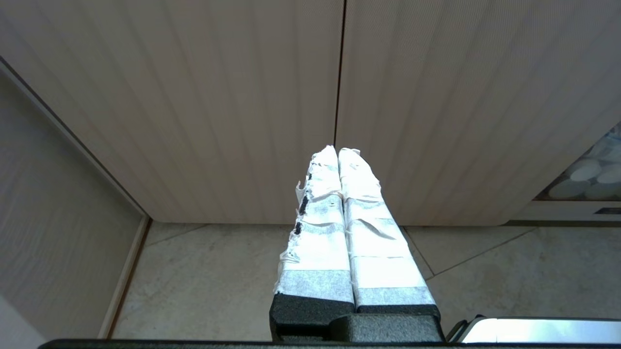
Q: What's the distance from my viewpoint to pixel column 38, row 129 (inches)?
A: 19.9 in
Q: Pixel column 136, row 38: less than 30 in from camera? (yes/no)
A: yes
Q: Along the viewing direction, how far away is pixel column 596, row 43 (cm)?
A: 36.2 cm
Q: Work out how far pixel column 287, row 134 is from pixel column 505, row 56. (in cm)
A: 30.9 cm
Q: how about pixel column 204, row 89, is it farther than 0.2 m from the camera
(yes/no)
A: yes
